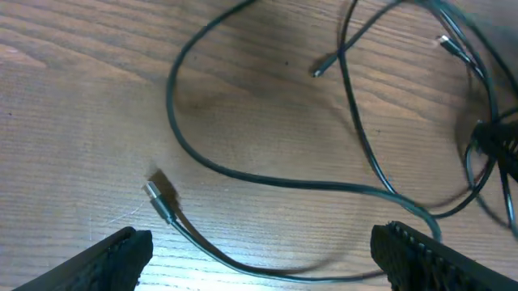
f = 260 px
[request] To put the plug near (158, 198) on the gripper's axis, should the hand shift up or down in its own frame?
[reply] down
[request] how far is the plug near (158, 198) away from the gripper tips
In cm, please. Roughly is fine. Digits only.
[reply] 14
